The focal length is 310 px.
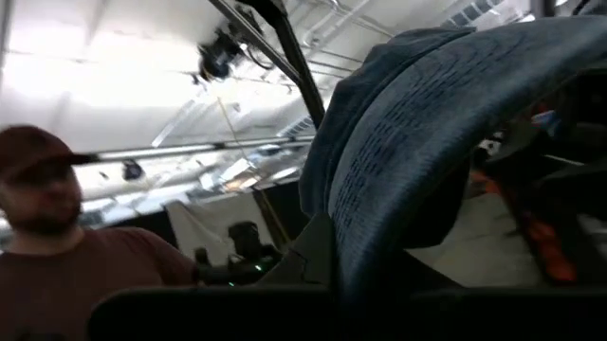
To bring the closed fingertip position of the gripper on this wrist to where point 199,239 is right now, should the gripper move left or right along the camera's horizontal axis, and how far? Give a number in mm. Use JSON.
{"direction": "left", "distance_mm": 809}

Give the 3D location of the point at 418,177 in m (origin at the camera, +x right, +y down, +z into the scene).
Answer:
(0.026, 0.001, 0.070)

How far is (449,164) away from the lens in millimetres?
70

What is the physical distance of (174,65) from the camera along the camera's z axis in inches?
116.18

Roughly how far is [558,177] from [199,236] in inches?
93.82

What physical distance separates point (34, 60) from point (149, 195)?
2620mm

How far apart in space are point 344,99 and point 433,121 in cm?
4.1

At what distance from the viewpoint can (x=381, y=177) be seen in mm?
79

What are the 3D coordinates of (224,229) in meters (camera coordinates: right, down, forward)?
(-0.666, 0.468, 2.529)

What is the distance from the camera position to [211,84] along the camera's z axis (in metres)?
3.38

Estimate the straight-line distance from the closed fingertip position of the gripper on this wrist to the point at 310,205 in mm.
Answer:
14

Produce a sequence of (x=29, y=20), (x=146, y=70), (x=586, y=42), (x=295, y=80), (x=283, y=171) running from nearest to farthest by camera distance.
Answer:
(x=586, y=42) → (x=295, y=80) → (x=29, y=20) → (x=146, y=70) → (x=283, y=171)

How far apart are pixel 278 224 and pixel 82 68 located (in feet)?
7.11

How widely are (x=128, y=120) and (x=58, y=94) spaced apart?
0.78m

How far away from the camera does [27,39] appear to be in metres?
2.12

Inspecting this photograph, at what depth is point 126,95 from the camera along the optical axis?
9.975 ft

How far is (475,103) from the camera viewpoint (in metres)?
0.07

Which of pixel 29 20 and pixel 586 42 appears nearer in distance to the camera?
pixel 586 42

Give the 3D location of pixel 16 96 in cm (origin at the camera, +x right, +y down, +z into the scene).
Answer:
(-237.7, -63.6, 250.0)

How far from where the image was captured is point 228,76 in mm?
3060

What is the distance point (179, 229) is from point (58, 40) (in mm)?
1658

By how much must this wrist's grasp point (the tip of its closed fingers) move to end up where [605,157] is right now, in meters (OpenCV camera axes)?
(0.207, -0.030, 0.110)

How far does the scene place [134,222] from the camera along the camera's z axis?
78.67 inches

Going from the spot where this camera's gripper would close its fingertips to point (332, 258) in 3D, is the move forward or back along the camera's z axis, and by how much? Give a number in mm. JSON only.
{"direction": "back", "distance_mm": 38}

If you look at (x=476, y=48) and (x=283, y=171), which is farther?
(x=283, y=171)

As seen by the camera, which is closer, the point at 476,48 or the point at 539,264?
the point at 476,48

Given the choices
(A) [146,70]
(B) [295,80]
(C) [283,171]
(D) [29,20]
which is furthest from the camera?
(C) [283,171]
